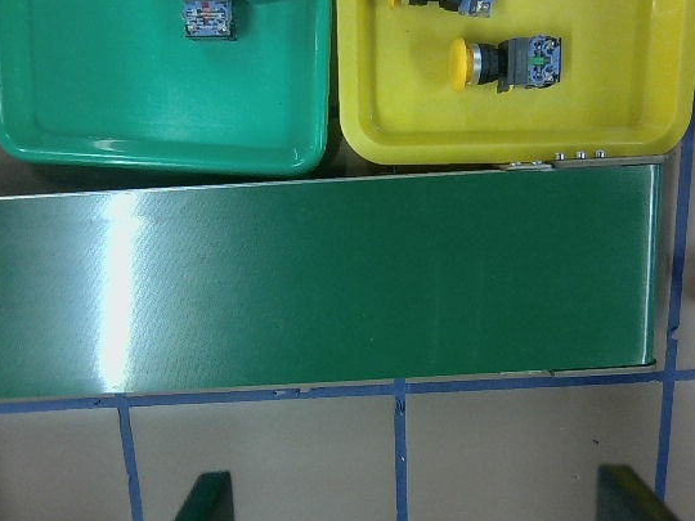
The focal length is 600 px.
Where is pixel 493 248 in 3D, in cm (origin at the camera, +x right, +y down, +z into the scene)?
(10.5, -0.8, 42.5)

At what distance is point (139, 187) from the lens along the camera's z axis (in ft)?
1.62

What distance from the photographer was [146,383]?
452 mm

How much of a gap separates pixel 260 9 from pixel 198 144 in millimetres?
114

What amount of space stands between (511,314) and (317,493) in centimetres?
25.8

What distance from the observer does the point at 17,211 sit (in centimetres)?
42.7

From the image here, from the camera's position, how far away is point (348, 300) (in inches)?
17.12

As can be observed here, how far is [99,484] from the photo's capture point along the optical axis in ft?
1.82

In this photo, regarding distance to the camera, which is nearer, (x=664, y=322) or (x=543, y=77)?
(x=543, y=77)

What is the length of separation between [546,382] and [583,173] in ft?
0.66

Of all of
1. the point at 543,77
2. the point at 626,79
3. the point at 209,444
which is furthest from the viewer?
the point at 209,444

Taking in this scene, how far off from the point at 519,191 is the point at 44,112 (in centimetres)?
37.1

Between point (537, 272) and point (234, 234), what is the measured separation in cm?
21.8

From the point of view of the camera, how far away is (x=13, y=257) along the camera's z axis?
434 mm

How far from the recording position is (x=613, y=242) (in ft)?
1.39

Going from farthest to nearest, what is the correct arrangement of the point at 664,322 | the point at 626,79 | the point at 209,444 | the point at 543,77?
the point at 209,444, the point at 664,322, the point at 626,79, the point at 543,77

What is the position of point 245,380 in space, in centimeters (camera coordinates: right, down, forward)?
(-7.6, 9.0, 45.0)

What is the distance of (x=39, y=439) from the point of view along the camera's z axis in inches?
21.49

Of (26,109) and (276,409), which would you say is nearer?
(26,109)

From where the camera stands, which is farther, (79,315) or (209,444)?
(209,444)

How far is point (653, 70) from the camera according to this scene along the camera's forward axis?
0.46m

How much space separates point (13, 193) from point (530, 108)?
424 mm

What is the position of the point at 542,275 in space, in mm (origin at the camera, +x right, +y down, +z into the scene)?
(141, 11, 429)
